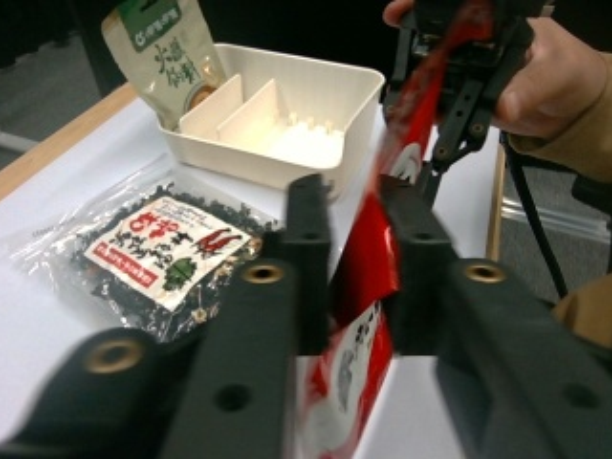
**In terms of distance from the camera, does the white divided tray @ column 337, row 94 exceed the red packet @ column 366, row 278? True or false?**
True.

